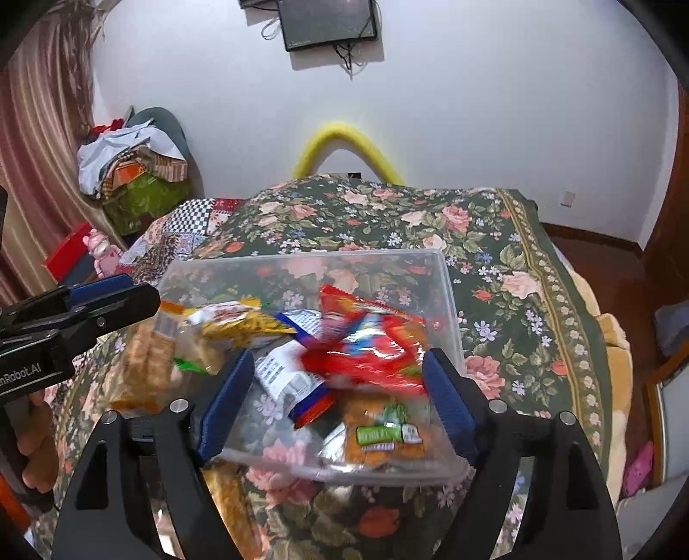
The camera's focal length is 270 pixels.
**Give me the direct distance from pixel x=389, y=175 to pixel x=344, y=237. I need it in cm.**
97.1 cm

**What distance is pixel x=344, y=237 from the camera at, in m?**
0.395 m

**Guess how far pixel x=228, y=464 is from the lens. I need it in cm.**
16.1 cm

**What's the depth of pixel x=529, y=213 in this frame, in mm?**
345 mm

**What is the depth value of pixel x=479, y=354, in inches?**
8.2 in

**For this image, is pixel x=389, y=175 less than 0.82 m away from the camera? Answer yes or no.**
no

